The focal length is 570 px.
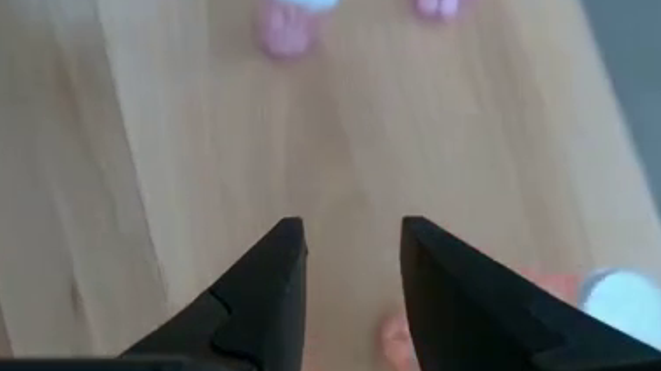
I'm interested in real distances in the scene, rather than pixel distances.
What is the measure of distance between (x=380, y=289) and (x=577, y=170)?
95mm

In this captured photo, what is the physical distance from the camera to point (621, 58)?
1.372 metres

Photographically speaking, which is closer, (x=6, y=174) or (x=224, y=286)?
(x=224, y=286)

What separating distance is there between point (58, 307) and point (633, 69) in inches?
55.84

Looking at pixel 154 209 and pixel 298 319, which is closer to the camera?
pixel 298 319

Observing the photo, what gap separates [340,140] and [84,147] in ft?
0.651

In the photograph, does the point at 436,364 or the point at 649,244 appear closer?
the point at 436,364

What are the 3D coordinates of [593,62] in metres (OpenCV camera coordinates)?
(0.111, -0.052, 0.239)

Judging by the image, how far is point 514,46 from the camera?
234mm

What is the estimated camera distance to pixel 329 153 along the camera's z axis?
0.710ft

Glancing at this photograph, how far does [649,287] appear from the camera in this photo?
0.539 ft

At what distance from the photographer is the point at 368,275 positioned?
0.215 meters

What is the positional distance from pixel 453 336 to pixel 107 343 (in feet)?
0.992

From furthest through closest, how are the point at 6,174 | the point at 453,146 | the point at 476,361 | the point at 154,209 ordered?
the point at 6,174
the point at 453,146
the point at 154,209
the point at 476,361

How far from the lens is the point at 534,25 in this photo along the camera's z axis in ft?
0.775

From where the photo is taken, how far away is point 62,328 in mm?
330

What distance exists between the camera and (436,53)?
22.8 cm

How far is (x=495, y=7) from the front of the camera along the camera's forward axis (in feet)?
0.768

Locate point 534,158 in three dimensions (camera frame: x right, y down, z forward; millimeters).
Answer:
(82, -11, 231)

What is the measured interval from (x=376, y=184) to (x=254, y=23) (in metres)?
0.079

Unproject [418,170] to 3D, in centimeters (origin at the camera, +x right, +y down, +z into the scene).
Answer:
(3.4, -0.6, 22.2)

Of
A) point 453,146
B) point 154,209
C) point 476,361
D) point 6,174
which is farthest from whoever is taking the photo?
point 6,174

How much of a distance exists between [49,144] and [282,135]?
0.198 m
